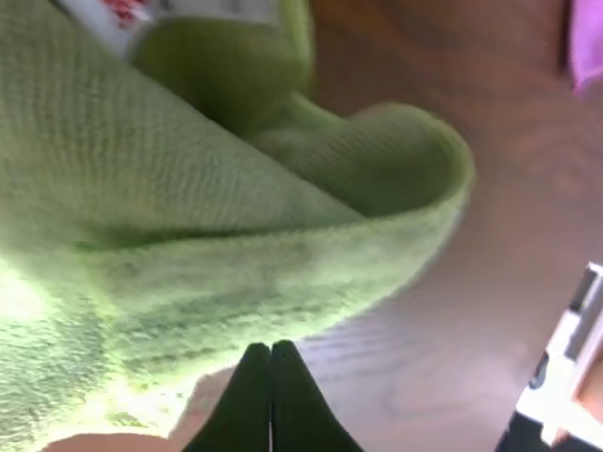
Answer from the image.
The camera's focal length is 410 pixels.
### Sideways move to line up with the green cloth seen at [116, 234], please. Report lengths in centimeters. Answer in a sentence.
Relative to the jaws, the side-to-side position of the green cloth seen at [116, 234] is 3.5 centimeters left.

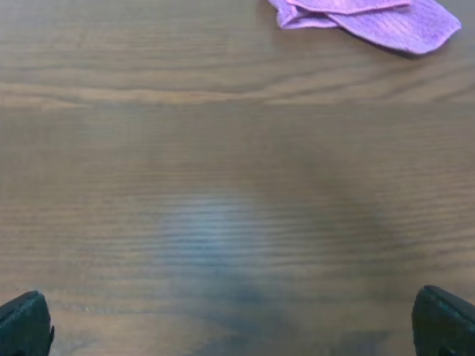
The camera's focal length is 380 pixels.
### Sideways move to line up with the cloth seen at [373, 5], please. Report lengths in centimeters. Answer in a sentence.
Relative to the jaws, the side-to-side position of the cloth seen at [373, 5] is 14.2 centimeters right.

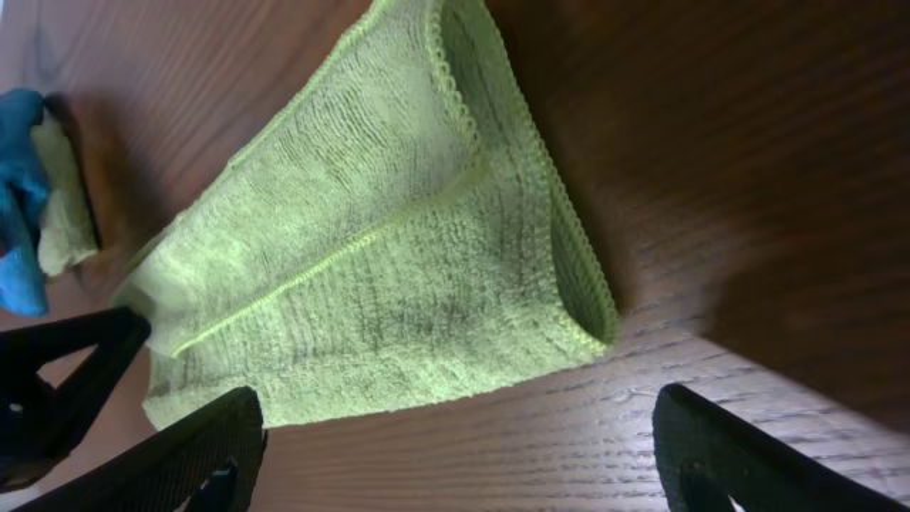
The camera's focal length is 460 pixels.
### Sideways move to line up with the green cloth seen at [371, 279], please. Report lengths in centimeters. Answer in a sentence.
Relative to the jaws, the side-to-side position of the green cloth seen at [371, 279] is 2.7 centimeters left.

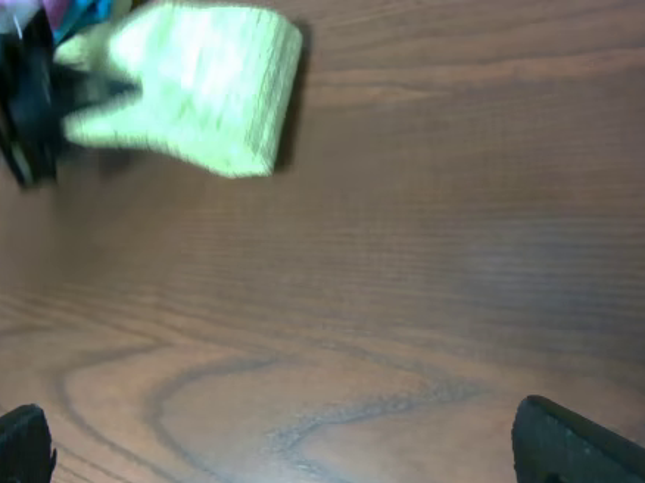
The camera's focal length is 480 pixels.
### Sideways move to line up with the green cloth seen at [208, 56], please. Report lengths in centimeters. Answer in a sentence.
Relative to the jaws, the side-to-side position of the green cloth seen at [208, 56] is 4.7 centimeters left.

